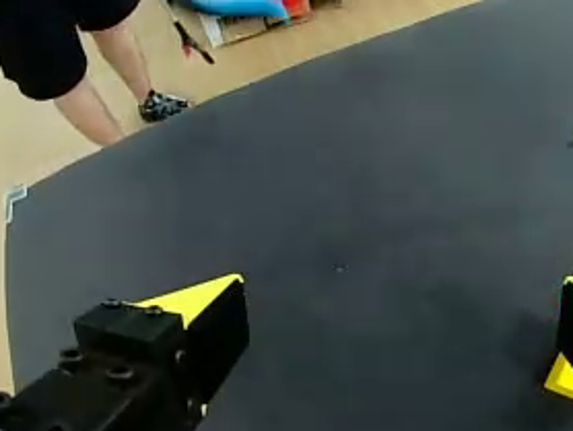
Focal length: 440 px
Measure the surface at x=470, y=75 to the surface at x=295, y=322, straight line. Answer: Approx. 24.6 centimetres
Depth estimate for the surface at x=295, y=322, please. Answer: Approx. 28.8 centimetres
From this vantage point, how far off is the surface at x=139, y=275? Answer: Approx. 33.6 centimetres
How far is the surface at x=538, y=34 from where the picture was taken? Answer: Approx. 32.9 centimetres
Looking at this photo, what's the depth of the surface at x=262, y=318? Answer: Approx. 29.5 centimetres
